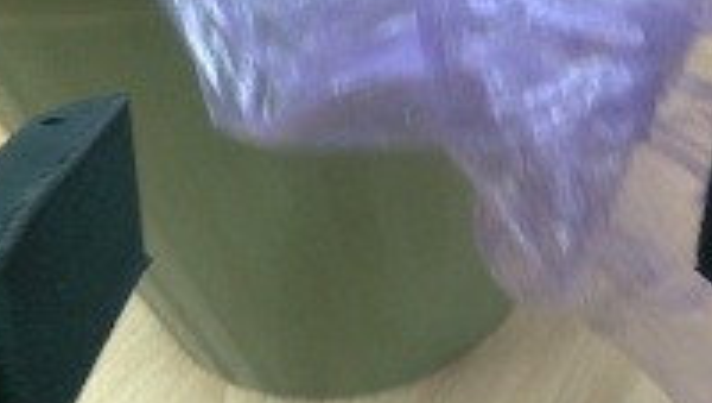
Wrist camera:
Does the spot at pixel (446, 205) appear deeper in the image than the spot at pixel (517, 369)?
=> No
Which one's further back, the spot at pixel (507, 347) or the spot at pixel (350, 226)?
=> It would be the spot at pixel (507, 347).
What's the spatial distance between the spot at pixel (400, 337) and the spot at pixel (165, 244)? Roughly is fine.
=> approx 3 in
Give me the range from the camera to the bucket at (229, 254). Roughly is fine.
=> Its depth is about 8 in.
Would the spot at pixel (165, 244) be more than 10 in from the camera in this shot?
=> No
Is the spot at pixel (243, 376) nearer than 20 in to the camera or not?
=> Yes
